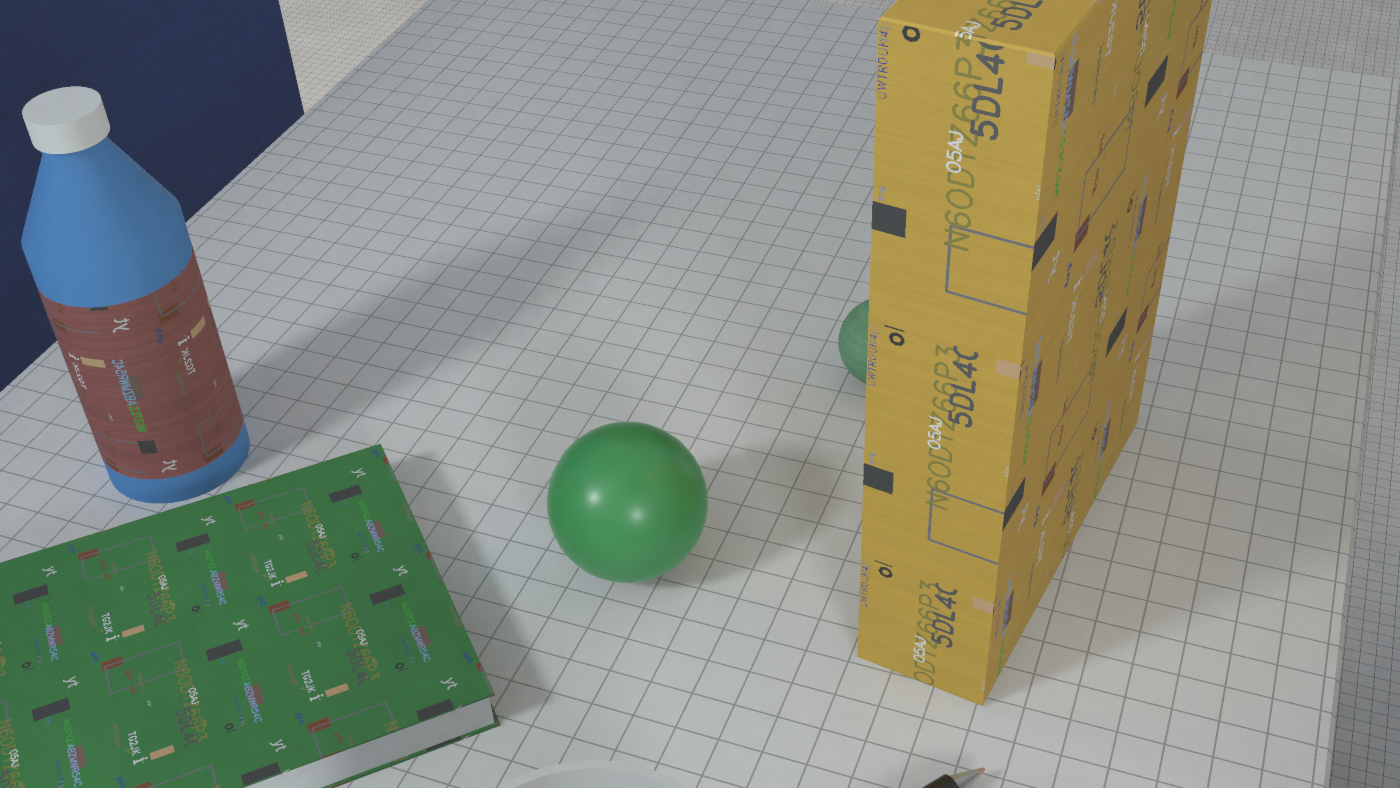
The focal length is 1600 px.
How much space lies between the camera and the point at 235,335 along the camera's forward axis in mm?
818

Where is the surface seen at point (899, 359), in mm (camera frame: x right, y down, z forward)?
(66, -11, 532)

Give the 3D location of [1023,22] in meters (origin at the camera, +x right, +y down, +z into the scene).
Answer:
(0.091, -0.105, 0.453)

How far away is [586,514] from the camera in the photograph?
63.4 centimetres

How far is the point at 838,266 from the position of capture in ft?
2.764

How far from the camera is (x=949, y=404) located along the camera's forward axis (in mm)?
533

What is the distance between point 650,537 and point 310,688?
143mm

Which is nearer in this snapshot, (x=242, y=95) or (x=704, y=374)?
(x=704, y=374)

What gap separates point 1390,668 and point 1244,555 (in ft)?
3.025

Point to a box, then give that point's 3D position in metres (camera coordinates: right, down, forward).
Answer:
(1008, 303), at (0.095, -0.028, 0.496)

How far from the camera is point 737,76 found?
100.3 cm

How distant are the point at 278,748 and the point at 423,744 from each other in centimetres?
5.4

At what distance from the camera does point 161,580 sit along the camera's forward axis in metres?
0.660

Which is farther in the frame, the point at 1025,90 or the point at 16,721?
the point at 16,721

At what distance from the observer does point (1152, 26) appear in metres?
0.529

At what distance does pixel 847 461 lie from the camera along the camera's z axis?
0.726 m

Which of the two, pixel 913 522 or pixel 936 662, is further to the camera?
pixel 936 662

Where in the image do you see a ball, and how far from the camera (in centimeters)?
[627,502], 63.0 centimeters

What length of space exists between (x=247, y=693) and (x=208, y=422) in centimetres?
14.9
